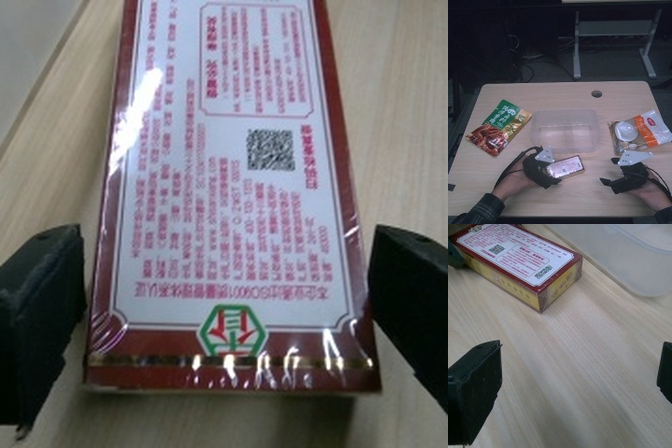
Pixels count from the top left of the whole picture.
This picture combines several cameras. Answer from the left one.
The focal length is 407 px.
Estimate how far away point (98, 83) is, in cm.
13.3
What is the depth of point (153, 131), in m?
0.098
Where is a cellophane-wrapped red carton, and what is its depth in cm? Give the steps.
Position in the image: (234, 187)
Opposite edges: (101, 197), (353, 197)
Size in pixels = 353 - 101 = 252 px
Physical size ≈ 5.7 cm
Distance = focal length * physical size / size in pixels = 407 * 5.7 / 252 = 9.2 cm
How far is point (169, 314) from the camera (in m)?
0.082
